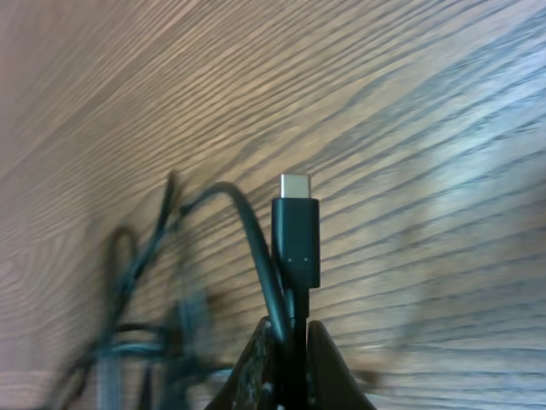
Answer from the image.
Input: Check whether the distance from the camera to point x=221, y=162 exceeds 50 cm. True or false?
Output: False.
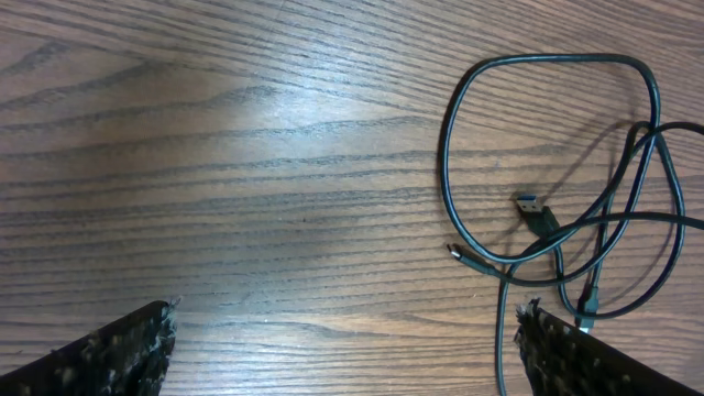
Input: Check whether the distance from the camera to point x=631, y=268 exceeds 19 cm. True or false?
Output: True.
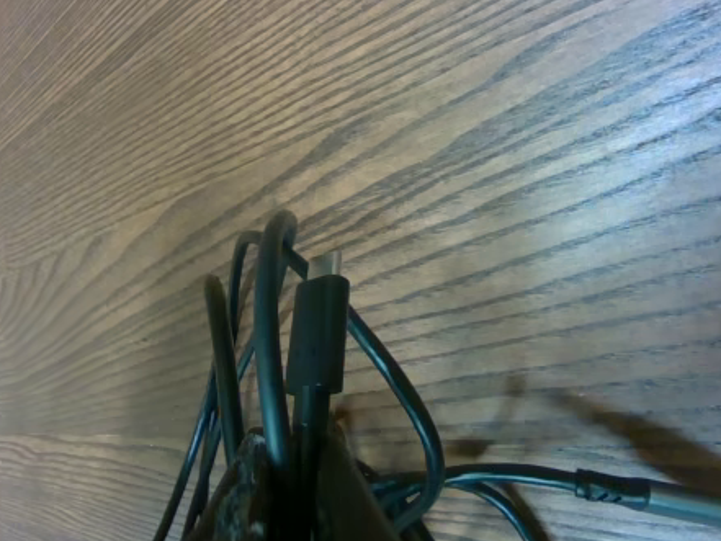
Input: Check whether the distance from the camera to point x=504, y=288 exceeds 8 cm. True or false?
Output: True.
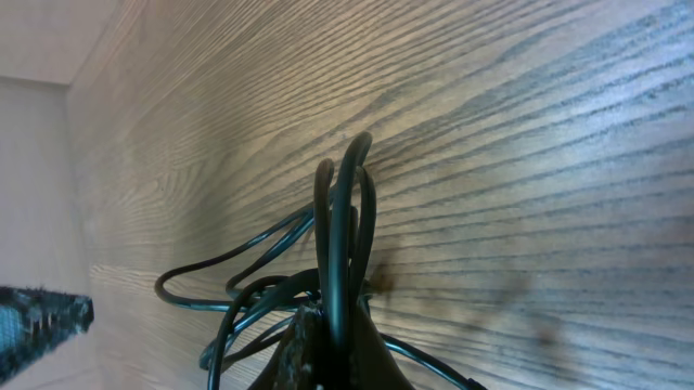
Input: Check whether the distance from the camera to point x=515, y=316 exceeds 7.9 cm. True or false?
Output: True.
